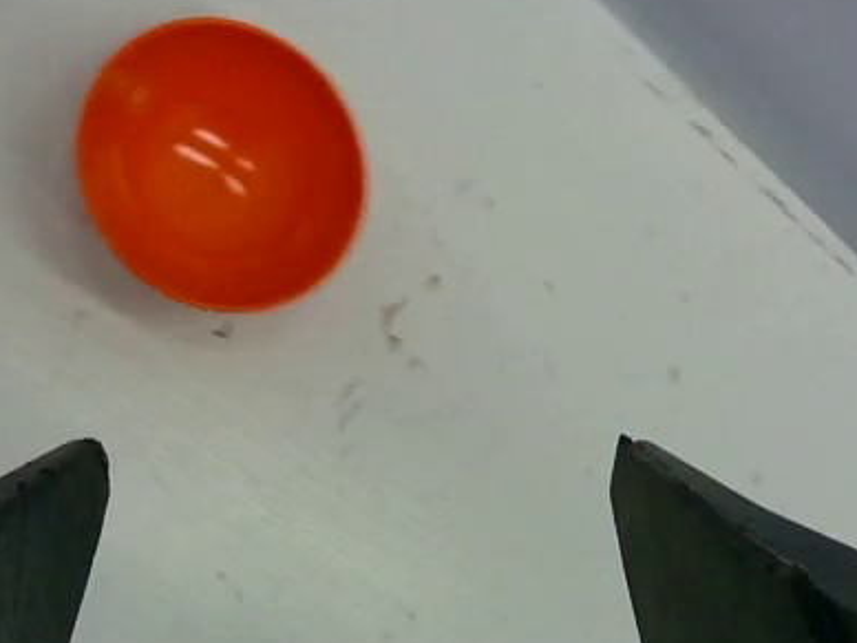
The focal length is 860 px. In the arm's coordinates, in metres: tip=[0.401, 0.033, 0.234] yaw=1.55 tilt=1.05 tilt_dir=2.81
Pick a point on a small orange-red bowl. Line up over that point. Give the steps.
Small orange-red bowl: pixel (219, 144)
Where the gripper would land: (110, 488)
Error right in the picture ≈ 0.030 m
Error up in the picture ≈ 0.138 m
Picture right, in the arm's axes = (cos(yaw), sin(yaw)) = (cos(1.55), sin(1.55)) = (0.021, 1.000)
Picture up, in the arm's axes = (-sin(yaw), cos(yaw)) = (-1.000, 0.021)
Move = error right × picture right + error up × picture up = 0.030 × (0.021, 1.000) + 0.138 × (-1.000, 0.021) = (-0.137, 0.033) m
Target = tip + move = (0.401, 0.033) + (-0.137, 0.033) = (0.264, 0.066) m
Length of the move = √((-0.137)² + 0.033²) = 0.141 m
Already lined up (within 0.02 m)? 0.141 ≥ 0.02, so no
